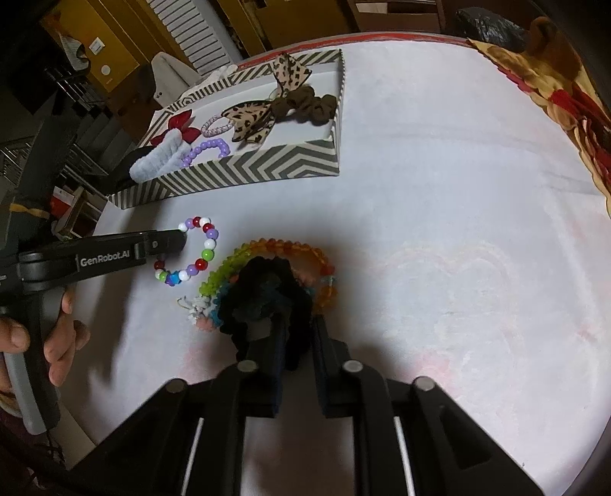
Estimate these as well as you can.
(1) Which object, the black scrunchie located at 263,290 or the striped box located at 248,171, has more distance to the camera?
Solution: the striped box
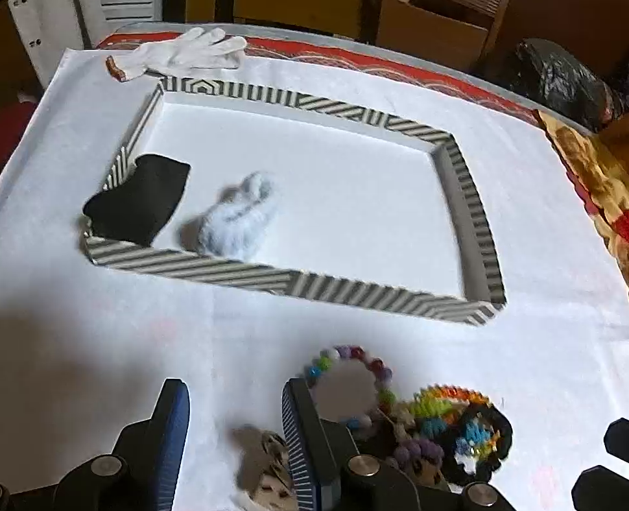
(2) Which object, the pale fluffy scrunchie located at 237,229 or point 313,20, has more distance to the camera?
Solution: point 313,20
